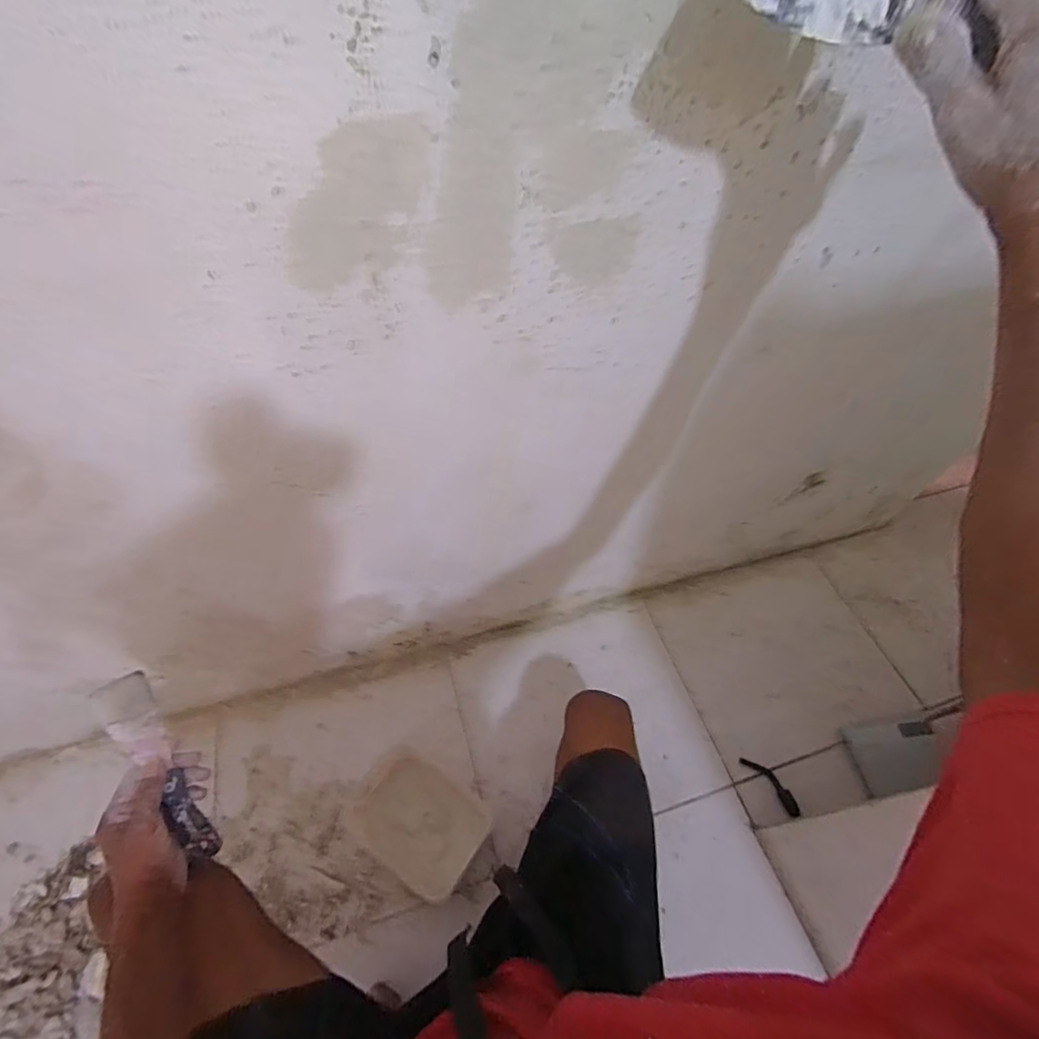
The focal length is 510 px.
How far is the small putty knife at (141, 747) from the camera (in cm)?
52.5
